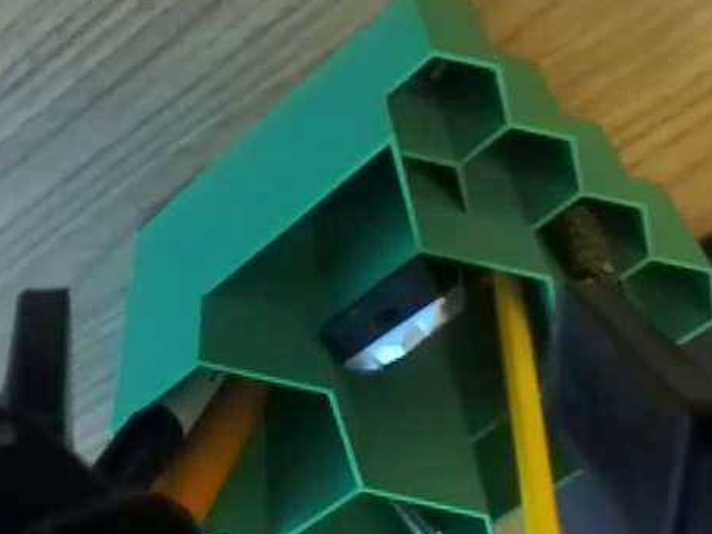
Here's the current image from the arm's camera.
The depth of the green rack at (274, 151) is 29.0 cm.
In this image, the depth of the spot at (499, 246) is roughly 27.4 cm.
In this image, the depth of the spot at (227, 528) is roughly 28.1 cm.
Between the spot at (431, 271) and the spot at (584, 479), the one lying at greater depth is the spot at (584, 479).
